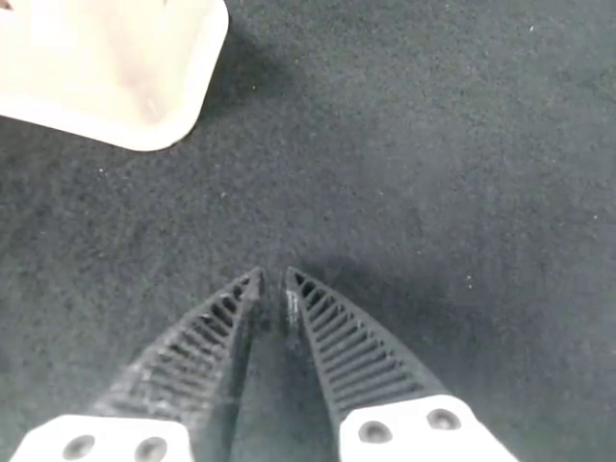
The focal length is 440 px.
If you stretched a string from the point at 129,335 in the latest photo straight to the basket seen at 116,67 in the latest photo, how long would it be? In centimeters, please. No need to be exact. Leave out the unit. 7
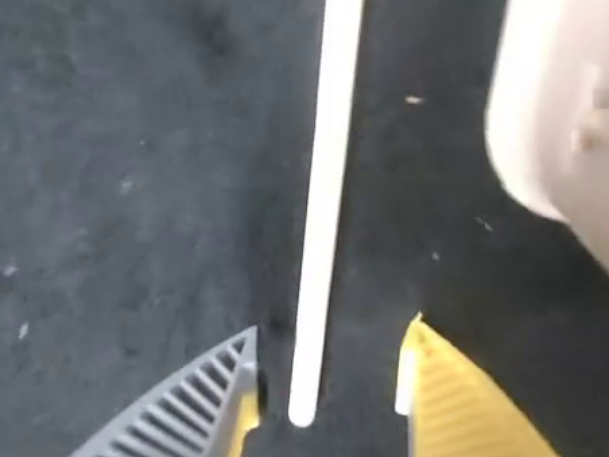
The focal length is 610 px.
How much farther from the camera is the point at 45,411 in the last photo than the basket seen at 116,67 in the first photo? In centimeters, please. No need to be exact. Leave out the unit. 3
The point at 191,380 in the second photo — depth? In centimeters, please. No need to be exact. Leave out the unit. 11
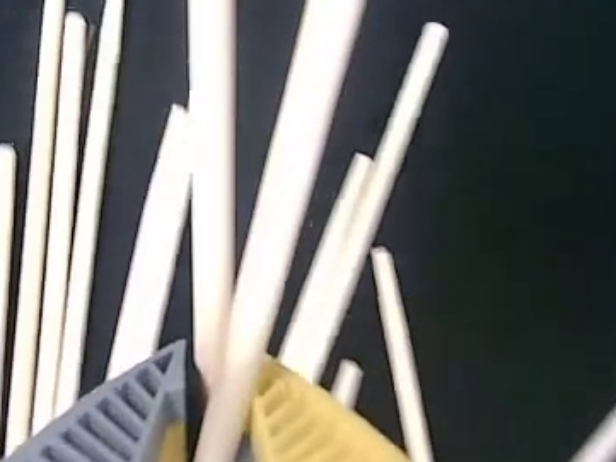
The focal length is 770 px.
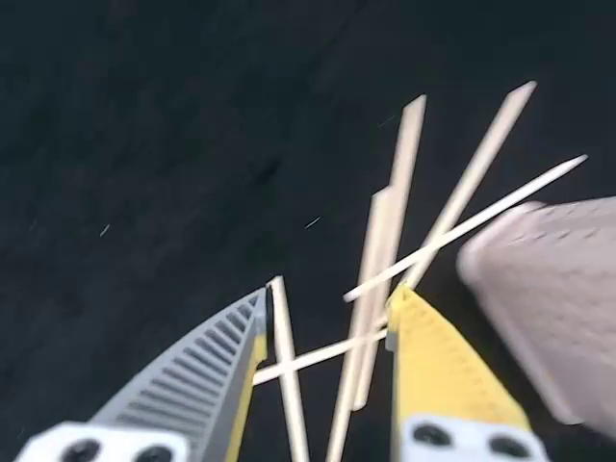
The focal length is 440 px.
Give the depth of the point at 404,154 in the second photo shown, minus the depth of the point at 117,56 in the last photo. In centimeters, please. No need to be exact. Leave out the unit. -13
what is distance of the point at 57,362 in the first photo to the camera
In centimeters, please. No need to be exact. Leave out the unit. 13
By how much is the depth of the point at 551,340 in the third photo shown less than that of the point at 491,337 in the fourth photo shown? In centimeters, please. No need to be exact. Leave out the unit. 6
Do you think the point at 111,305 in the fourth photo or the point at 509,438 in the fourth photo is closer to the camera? point at 509,438 in the fourth photo
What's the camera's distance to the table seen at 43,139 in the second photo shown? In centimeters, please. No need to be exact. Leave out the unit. 11
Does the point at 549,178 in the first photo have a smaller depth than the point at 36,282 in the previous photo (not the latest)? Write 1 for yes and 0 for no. 1
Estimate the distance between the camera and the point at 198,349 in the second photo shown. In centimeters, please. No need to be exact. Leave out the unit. 13
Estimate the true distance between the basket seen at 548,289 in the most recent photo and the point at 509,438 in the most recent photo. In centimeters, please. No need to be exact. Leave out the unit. 18
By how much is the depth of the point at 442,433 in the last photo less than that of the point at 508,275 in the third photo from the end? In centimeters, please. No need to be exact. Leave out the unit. 5
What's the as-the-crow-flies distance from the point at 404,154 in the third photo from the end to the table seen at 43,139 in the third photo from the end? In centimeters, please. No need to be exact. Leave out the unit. 7
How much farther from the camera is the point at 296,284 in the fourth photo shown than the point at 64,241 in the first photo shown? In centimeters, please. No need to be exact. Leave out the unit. 12
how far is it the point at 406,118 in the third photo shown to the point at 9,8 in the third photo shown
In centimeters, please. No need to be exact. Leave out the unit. 11
